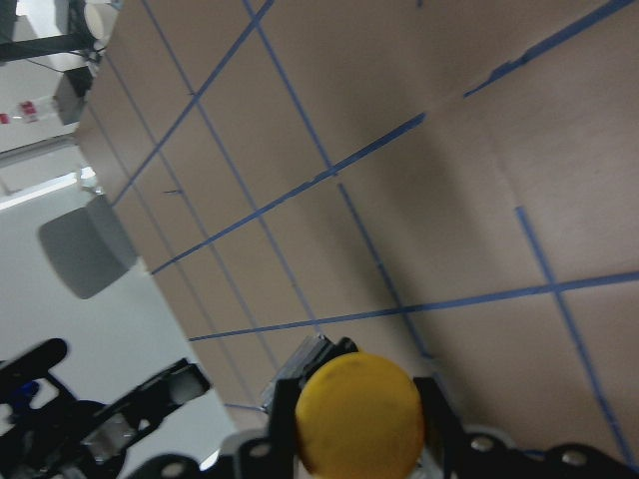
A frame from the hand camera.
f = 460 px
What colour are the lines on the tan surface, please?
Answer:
The lines are blue.
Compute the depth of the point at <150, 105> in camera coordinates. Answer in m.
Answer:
The photo places the point at <150, 105> at a depth of 0.97 m.
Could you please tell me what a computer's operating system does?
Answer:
An operating system manages the computer's hardware and lets other programs run on it.
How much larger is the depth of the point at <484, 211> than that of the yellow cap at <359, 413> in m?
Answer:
The depth of the point at <484, 211> minus the depth of the yellow cap at <359, 413> comes out to 0.41 m.
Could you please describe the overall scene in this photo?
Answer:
The camera looks across a tan surface crossed by a grid of lines, with black mechanical parts and a rounded object along the bottom edge. On the left, more black equipment and a pale background area are visible but blurry. The view is tilted and the lighting is fairly dim.
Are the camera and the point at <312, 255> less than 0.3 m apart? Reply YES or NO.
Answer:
NO.
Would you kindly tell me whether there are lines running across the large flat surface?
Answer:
Yes, there are.
